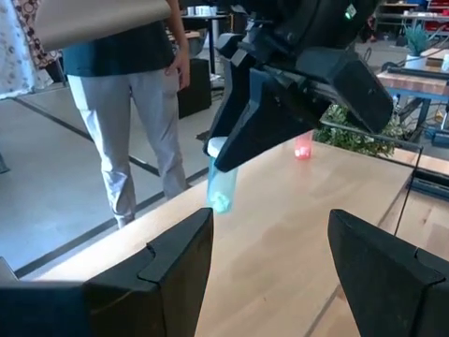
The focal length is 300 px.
**Where does the white cap @ (216, 141) sit, left or right, with respect to the gripper?**
left

**Does the direction the gripper faces take it within 0.7 inches of the pale blue-green medicine bottle @ (221, 179)? True or false?**
false

**how far left or right do the fingers have to go to be in line with the pink bottle @ (306, 144)
I need it in inches.**
right: 2.6

**How far ahead along the tool axis is the pink bottle @ (306, 144) from the TCP? I need it in inches.**
12.0

